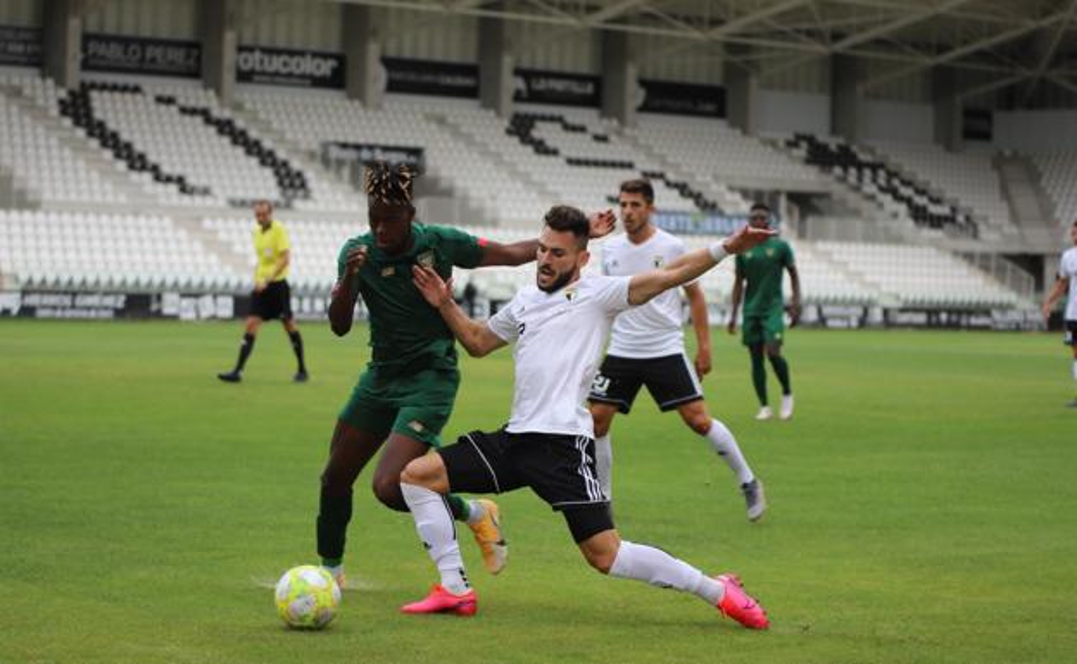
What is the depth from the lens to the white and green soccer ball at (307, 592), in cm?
807.8
